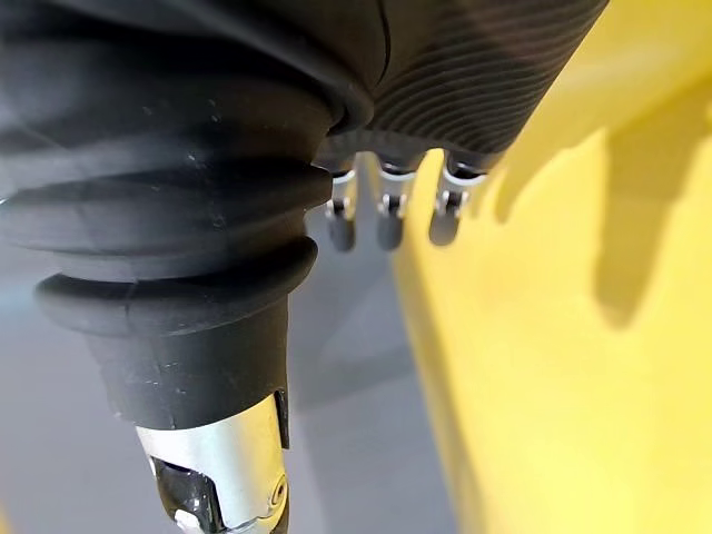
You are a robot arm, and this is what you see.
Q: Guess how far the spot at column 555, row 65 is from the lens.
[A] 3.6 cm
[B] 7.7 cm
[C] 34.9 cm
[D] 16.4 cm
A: [B]
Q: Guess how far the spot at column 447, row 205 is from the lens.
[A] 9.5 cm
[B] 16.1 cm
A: [B]
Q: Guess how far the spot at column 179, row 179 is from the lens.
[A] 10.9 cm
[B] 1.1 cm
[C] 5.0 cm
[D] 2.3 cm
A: [C]
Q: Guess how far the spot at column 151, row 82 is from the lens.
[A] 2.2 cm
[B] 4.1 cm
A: [B]
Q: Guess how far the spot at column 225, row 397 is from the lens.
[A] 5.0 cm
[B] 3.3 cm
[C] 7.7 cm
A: [C]
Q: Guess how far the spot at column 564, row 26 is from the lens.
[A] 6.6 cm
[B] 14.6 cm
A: [A]
